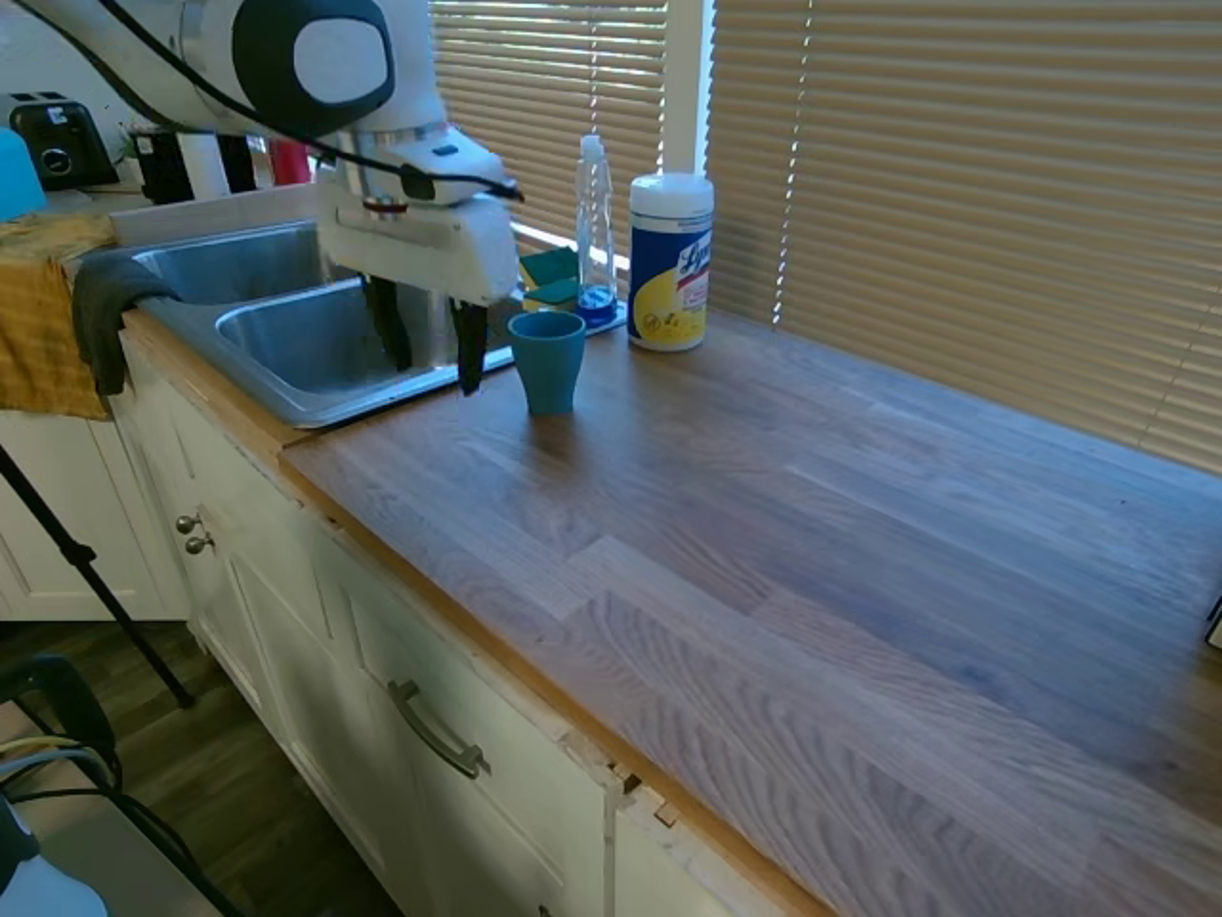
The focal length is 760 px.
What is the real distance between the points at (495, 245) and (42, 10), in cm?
28.8
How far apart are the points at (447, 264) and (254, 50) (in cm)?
19.0
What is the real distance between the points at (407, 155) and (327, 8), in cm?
11.0
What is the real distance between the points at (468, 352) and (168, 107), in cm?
25.9
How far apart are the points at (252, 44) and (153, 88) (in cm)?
10.3
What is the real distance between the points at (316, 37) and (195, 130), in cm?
13.4
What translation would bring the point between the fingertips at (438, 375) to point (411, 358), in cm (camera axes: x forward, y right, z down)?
2.1, -3.0, -1.8
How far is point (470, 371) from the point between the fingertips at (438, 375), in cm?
5.5
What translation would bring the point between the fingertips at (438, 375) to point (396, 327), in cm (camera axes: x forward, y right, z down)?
-0.5, -3.7, -4.2
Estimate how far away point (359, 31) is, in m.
0.458
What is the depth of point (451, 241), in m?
0.569
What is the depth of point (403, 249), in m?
0.601
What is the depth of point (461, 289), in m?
0.584
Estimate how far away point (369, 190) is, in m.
0.555
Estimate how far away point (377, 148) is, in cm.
53.5
